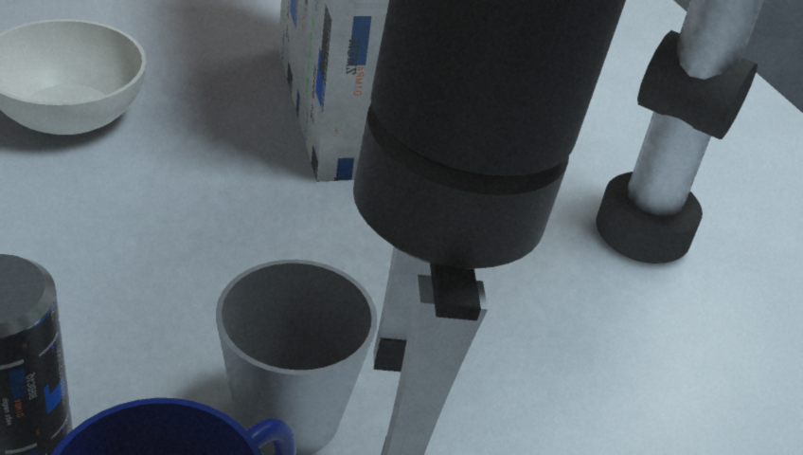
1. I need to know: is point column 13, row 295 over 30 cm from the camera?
Yes
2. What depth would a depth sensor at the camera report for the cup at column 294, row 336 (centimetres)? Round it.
58 cm
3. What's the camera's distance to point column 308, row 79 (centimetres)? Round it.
76 cm
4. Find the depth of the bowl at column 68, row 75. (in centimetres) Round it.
79 cm
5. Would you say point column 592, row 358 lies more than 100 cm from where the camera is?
No
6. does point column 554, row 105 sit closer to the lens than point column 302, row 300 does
Yes
